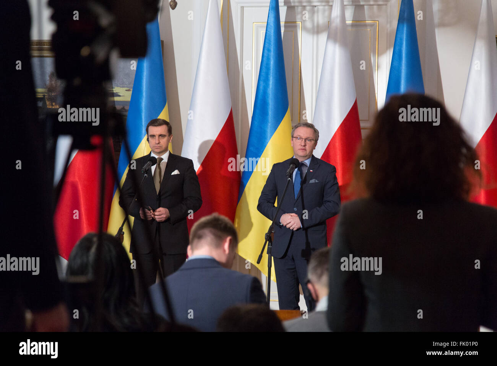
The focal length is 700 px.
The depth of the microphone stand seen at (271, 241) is 4.52 m.
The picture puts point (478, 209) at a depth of 2.88 m.
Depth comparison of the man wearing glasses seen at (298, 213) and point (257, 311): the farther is the man wearing glasses seen at (298, 213).
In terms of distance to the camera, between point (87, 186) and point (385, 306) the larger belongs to point (87, 186).
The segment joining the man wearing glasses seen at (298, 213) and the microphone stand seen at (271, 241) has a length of 0.43 m.
